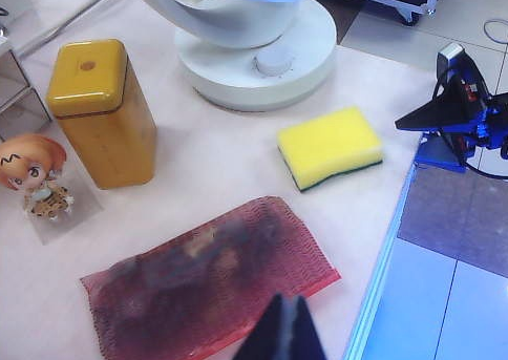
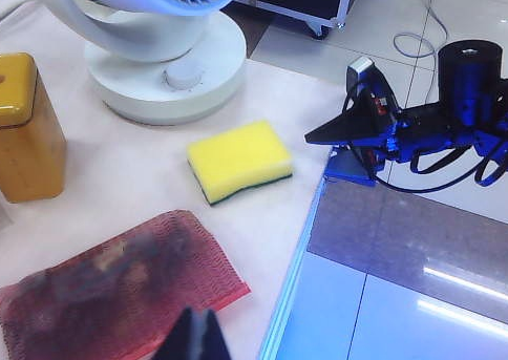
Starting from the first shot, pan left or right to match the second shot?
Right.
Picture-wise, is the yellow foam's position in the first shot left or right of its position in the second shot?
Right.
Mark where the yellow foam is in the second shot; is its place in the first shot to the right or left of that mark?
Right.
